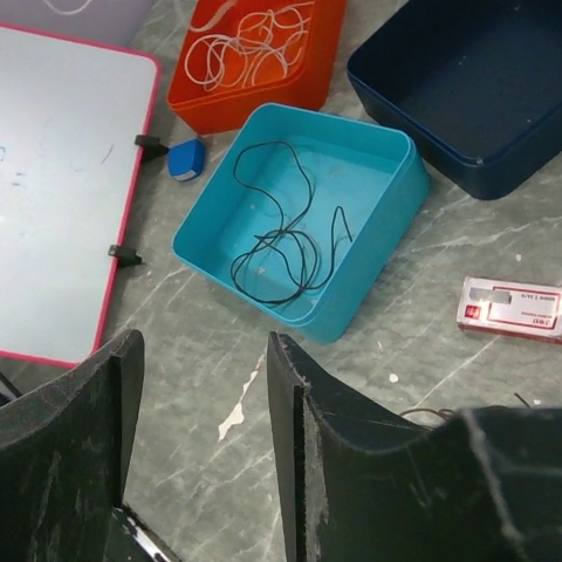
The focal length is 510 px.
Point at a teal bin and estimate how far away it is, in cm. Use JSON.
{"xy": [300, 217], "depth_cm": 50.4}
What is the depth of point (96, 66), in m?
0.661
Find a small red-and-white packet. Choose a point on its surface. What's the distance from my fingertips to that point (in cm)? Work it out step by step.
Where the fingertips would meet: pixel (204, 342), depth ≈ 14.9 cm
Small red-and-white packet: pixel (509, 309), depth ≈ 35.8 cm
Forward = object depth - fingertip depth = 35.8 - 14.9 = 20.9 cm
Right of the fingertips ≈ 20.8 cm
Down from the fingertips ≈ 0.3 cm
Distance = sqrt(forward^2 + right^2 + down^2) = sqrt(20.9^2 + 20.8^2 + 0.3^2) = 29.5 cm
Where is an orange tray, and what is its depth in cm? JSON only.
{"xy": [217, 110], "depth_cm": 58.0}
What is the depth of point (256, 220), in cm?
53.4
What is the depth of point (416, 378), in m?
0.390
